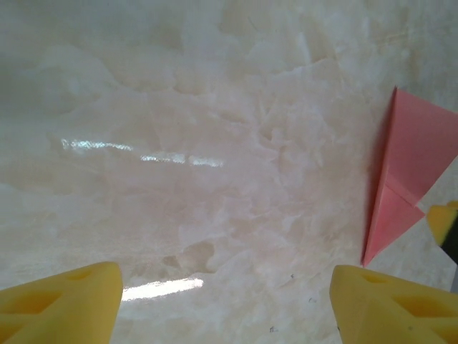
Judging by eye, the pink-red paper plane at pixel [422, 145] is 12.0 in from the camera.
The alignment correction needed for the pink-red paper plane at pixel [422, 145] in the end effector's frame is 8.5 in right and 1.3 in down.
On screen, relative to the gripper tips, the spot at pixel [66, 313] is lower.
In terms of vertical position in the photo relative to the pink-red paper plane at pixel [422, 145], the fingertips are further down.
